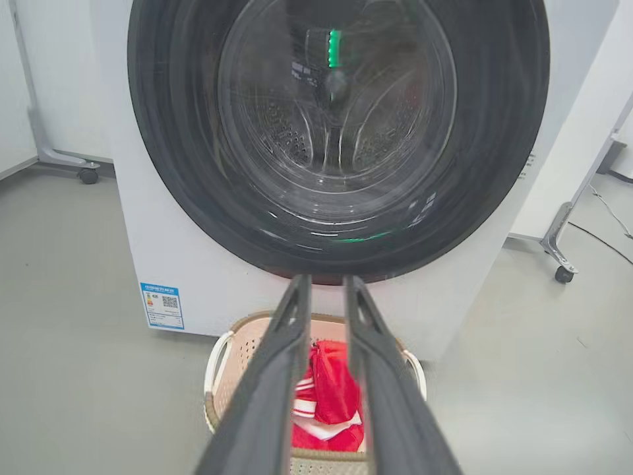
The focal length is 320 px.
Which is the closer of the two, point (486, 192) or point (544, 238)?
point (486, 192)
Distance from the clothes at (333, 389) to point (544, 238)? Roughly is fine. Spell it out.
one hundred nine centimetres
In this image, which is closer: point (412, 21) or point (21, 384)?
point (412, 21)
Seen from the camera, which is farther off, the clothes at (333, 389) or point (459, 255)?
point (459, 255)
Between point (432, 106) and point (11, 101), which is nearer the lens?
point (432, 106)
